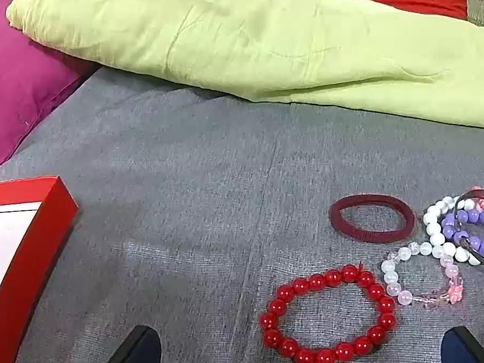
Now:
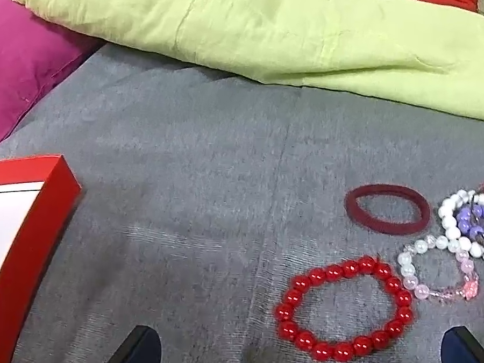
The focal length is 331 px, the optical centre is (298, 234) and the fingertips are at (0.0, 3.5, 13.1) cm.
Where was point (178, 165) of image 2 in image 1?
[171, 185]
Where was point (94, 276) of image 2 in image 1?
[91, 291]
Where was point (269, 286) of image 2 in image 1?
[255, 296]
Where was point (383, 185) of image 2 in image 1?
[367, 195]
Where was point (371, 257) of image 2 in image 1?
[354, 266]
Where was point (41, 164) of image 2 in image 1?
[39, 185]
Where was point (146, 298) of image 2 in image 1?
[140, 311]
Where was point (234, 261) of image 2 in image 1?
[223, 274]
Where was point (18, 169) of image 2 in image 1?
[18, 190]
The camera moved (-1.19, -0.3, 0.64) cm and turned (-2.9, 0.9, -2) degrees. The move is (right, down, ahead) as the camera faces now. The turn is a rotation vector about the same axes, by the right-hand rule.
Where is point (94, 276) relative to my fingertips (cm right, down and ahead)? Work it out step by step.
In image 1: (91, 291)
Lens distortion: too large to triangulate
Estimated depth ~ 15.9 cm
Right of the camera ~ -11.4 cm
Down from the camera ~ 2.4 cm
From the fingertips = (right, down, depth) - fingertips = (-11.4, 2.4, 15.9) - (0.0, 3.5, 13.1) = (-11.4, -1.1, 2.8) cm
Is that point where the fingertips would close? no
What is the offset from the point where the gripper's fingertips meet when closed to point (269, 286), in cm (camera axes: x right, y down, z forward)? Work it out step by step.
In image 1: (255, 296)
Lens distortion: small
With the camera's turn undone = (255, 296) rotated by (2.9, -0.9, 2) degrees = (248, 277)
Disparity in x = 248 - 269 = -21 px
Pixels from centre = 248 - 298 = -50 px
Depth = (focal length * move right - pixels from centre * move ahead) / disparity = (331 * (-1.19) - (-50) * 0.64) / (-21) = (-393.89 - (-32)) / (-21) = -361.89 / (-21) = 17.2 cm
Right of the camera = (x - centre x) * depth / focal length = (269 - 298) * 17.2 / 331 = -1.5 cm
Down from the camera = (y - centre y) * depth / focal length = (286 - 234) * 17.2 / 331 = 2.7 cm
From the fingertips = (right, down, depth) - fingertips = (-1.5, 2.7, 17.2) - (0.0, 3.5, 13.1) = (-1.5, -0.8, 4.1) cm
Is that point where the fingertips would close? no
